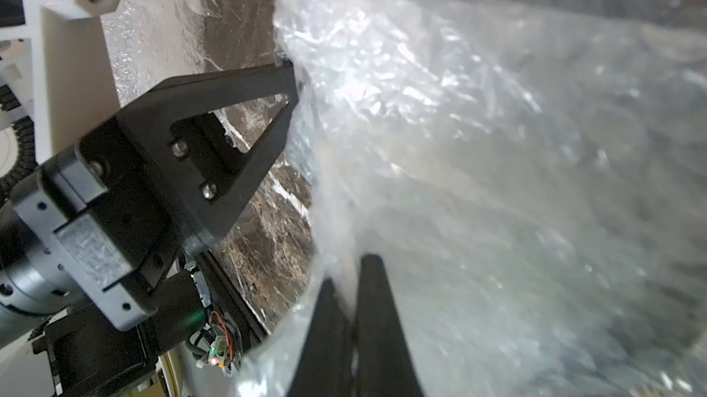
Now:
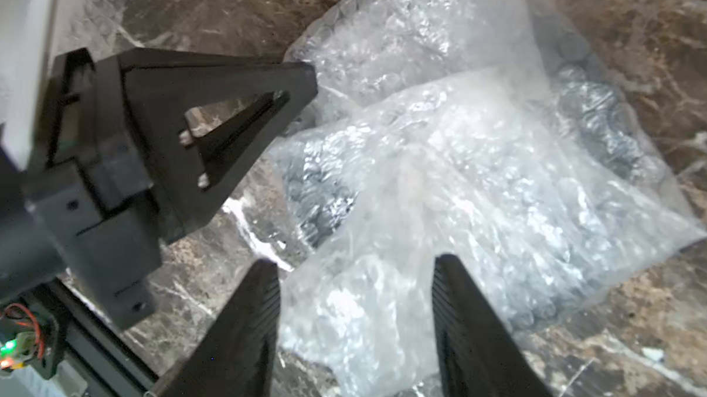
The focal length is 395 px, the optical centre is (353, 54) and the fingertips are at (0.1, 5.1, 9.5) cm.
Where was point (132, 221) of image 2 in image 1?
[95, 223]
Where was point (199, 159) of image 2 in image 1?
[195, 170]
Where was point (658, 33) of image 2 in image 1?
out of view
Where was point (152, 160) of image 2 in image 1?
[142, 172]
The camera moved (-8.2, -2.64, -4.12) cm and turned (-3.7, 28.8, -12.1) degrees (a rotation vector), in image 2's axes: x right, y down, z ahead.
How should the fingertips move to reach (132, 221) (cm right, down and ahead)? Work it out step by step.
Same point in image 1: (95, 223)
Lens distortion: small
Corrected for the turn = (95, 223) rotated by (3.7, -28.8, 12.1) degrees = (-435, 183)
Disparity in x = -435 − 132 = -567 px
Pixels from centre = -435 − 353 = -788 px
Depth = (focal length × move right − pixels from centre × move ahead) ÷ disparity = (395 × (-8.2) − (-788) × (-4.12)) ÷ (-567) = (-3239 − 3246.56) ÷ (-567) = -6485.56 ÷ (-567) = 11.4 cm
Right of the camera ≈ -6.4 cm
Down from the camera ≈ 4.5 cm
From the fingertips = (right, down, depth) − fingertips = (-6.4, 4.5, 11.4) − (0.1, 5.1, 9.5) = (-6.5, -0.6, 1.9) cm
Would closing now pinch that exact spot? no
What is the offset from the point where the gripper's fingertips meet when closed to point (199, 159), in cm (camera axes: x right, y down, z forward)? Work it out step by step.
Same point in image 1: (195, 170)
Lens distortion: small
Corrected for the turn = (195, 170) rotated by (3.7, -28.8, 12.1) degrees = (-153, 112)
Disparity in x = -153 − 199 = -352 px
Pixels from centre = -153 − 353 = -506 px
Depth = (focal length × move right − pixels from centre × move ahead) ÷ disparity = (395 × (-8.2) − (-506) × (-4.12)) ÷ (-352) = (-3239 − 2084.72) ÷ (-352) = -5323.72 ÷ (-352) = 15.1 cm
Right of the camera ≈ -5.9 cm
Down from the camera ≈ 3.8 cm
From the fingertips = (right, down, depth) − fingertips = (-5.9, 3.8, 15.1) − (0.1, 5.1, 9.5) = (-6.0, -1.3, 5.6) cm
Would closing now pinch that exact spot? no
